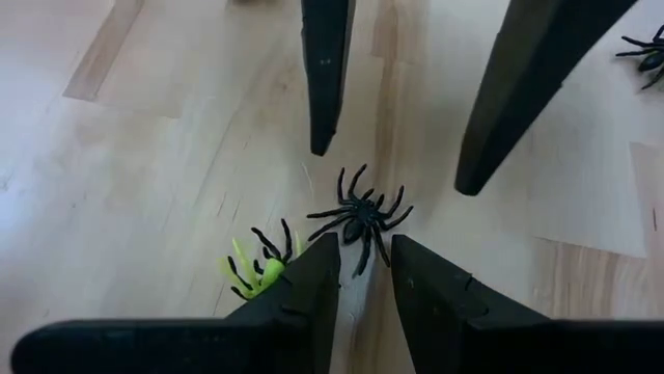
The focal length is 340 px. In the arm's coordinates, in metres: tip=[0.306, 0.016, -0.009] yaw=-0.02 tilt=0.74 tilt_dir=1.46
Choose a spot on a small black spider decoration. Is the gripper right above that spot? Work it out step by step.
Small black spider decoration: at (361, 216)
Spot straight below the gripper: (365, 249)
Offset right in the picture ≈ -0.001 m
Offset up in the picture ≈ 0.011 m
Picture right, in the arm's axes = (cos(yaw), sin(yaw)) = (cos(-0.02), sin(-0.02)) = (1.000, -0.020)
Picture up, in the arm's axes = (-sin(yaw), cos(yaw)) = (0.020, 1.000)
Move = offset right × picture right + offset up × picture up = -0.001 × (1.000, -0.020) + 0.011 × (0.020, 1.000) = (-0.001, 0.011) m
Target = tip + move = (0.306, 0.016) + (-0.001, 0.011) = (0.305, 0.027) m
Distance to move = √((-0.001)² + 0.011²) = 0.011 m
Lined up (within 0.02 m)? 0.011 < 0.02, so yes
